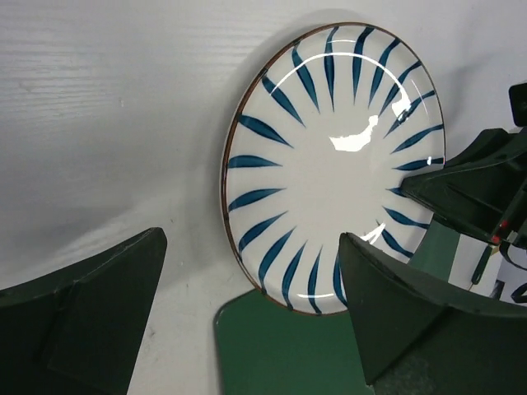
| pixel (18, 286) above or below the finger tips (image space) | below |
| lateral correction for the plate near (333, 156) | right |
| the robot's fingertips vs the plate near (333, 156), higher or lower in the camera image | lower |
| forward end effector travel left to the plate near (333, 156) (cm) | 9.2 |
